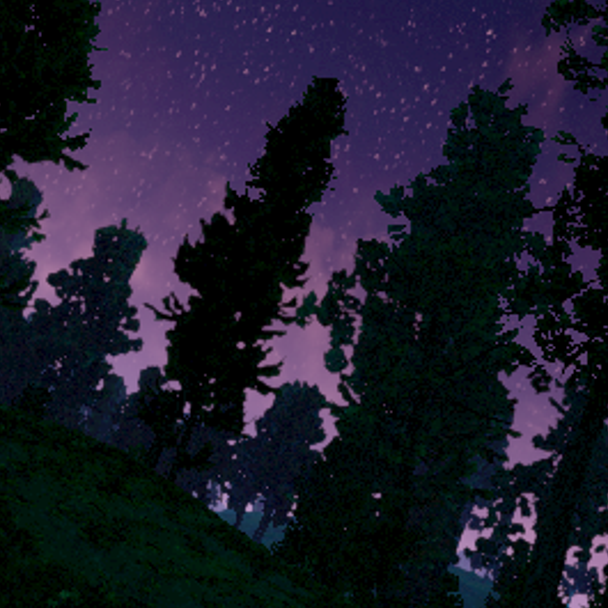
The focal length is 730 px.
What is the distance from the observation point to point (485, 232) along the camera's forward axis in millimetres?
77985

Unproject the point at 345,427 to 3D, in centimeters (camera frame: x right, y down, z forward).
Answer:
(330, 1056, 6109)

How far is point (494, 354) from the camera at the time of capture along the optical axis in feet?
242

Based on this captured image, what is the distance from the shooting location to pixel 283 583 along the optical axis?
17.9 m

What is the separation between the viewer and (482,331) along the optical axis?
71.5 metres

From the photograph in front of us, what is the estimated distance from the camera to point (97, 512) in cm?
1569

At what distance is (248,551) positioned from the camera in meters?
19.4

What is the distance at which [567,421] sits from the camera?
83.6m

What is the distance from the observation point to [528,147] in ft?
263

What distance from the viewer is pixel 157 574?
1455 centimetres
